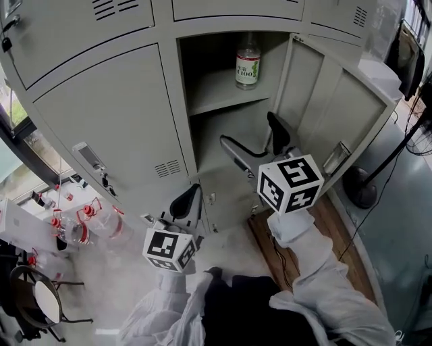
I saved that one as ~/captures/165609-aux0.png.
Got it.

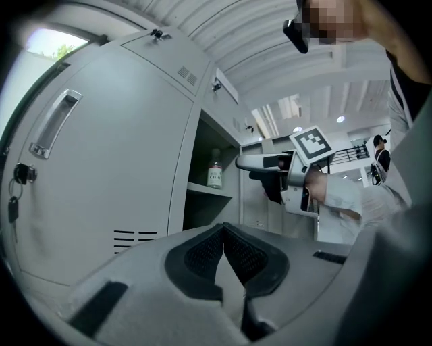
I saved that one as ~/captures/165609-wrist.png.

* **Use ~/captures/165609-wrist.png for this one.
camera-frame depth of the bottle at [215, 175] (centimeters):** 41
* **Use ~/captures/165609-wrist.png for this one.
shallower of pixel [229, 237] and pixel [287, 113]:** pixel [229, 237]
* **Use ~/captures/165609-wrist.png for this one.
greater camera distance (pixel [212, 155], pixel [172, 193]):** pixel [212, 155]
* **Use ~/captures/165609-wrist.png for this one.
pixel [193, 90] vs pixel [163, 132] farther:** pixel [193, 90]
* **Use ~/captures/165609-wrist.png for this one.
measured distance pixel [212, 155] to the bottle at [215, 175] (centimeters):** 10
